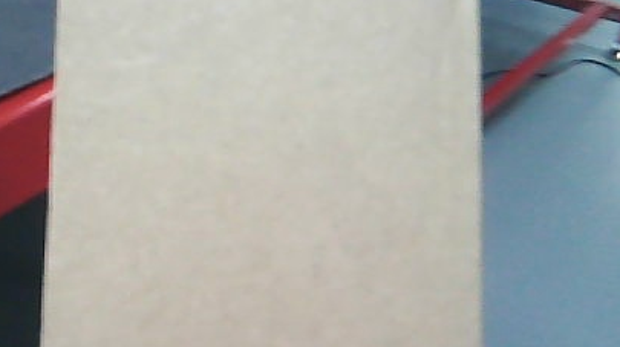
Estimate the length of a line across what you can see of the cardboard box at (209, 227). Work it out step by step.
Physical span ≈ 4.8 cm
Edge pixels: (48, 227), (479, 227)
Span in the image = 479 − 48 = 431 px
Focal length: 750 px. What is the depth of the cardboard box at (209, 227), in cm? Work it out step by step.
Depth = focal length × physical span ÷ span in the image = 750 × 4.8 ÷ 431 = 8.4 cm
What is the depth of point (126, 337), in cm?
8.3
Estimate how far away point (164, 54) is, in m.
0.085
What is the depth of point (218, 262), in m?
0.083
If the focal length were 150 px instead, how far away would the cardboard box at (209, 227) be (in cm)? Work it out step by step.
Depth = focal length × physical span ÷ span in the image = 150 × 4.8 ÷ 431 = 1.7 cm
